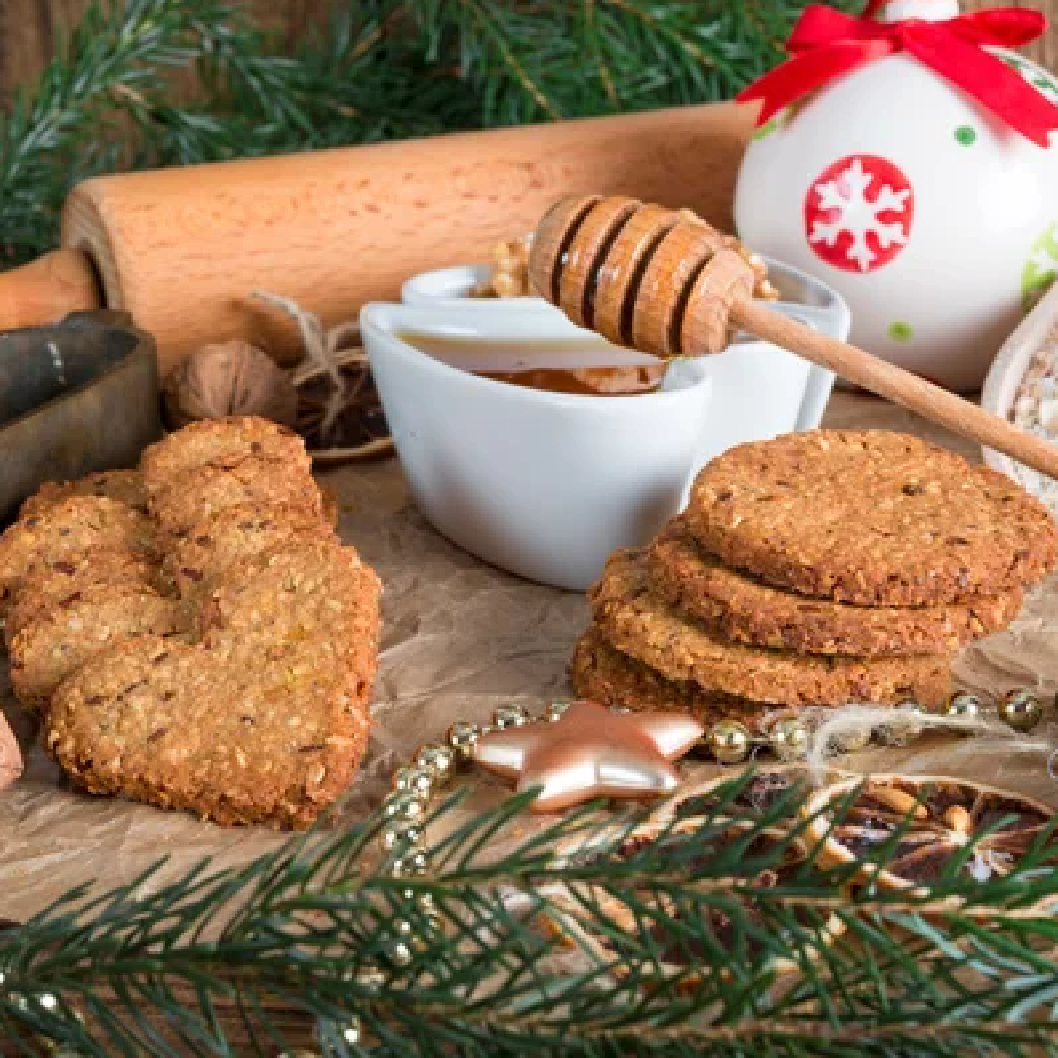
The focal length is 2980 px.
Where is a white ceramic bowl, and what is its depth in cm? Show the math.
Pixel: (571, 443)
Edges: (395, 438), (822, 411)
Span in pixels = √((822 − 395)² + (438 − 411)²) = 428 px
Physical span ≈ 8.2 cm
Depth = focal length × physical span ÷ span in pixels = 2980 × 8.2 ÷ 428 = 57.1 cm
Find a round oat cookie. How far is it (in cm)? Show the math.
Pixel: (811, 614)
Edges: (651, 582), (1003, 627)
Span in pixels = √((1003 − 651)² + (627 − 582)²) = 355 px
Physical span ≈ 6.0 cm
Depth = focal length × physical span ÷ span in pixels = 2980 × 6.0 ÷ 355 = 50.4 cm
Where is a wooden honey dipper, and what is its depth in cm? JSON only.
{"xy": [712, 299], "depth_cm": 54.5}
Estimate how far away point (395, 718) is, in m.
0.530
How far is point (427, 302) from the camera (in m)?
0.599
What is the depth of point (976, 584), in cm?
50.5
